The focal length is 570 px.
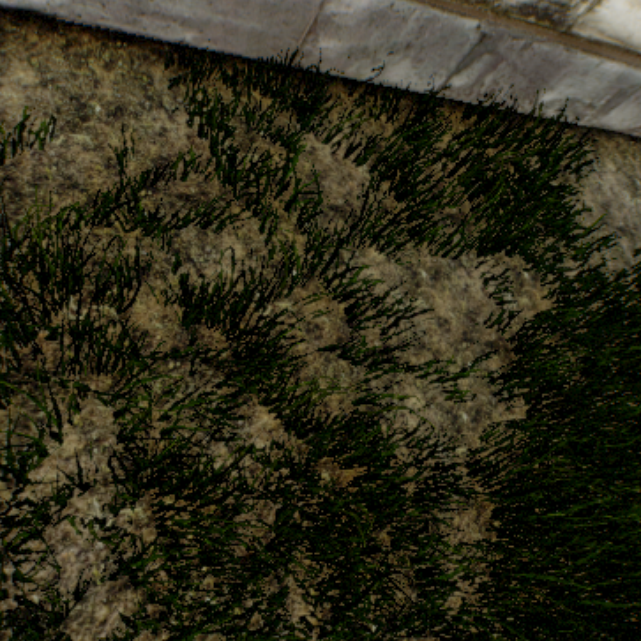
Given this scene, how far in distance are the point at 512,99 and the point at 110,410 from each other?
3929 millimetres

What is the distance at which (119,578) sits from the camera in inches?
91.6

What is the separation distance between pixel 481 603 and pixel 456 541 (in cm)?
35

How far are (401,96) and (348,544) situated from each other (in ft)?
10.0

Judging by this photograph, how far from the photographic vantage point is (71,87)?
3197 millimetres

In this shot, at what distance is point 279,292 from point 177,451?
1.06m

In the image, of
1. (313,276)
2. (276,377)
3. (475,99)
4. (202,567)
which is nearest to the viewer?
(202,567)

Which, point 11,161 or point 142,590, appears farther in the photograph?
point 11,161

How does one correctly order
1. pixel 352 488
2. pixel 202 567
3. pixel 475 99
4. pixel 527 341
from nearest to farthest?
pixel 202 567
pixel 352 488
pixel 527 341
pixel 475 99

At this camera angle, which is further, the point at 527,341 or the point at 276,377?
the point at 527,341

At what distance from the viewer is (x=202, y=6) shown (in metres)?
3.27

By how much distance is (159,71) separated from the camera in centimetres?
353

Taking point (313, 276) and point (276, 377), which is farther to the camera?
point (313, 276)

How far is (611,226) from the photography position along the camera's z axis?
17.3ft

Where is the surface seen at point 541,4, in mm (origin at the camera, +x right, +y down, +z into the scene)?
(1410, -2009, 3935)

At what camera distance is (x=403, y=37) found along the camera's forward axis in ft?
12.6

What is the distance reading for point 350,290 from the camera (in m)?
3.23

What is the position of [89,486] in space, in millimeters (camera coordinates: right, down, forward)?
(-1001, 722, 2333)

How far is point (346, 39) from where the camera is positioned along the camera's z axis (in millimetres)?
3747

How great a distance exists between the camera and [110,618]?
225 cm

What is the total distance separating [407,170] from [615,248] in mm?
2205

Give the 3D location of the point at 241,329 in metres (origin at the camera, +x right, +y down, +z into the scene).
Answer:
(-0.42, 0.06, 2.90)

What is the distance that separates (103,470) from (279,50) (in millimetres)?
2740
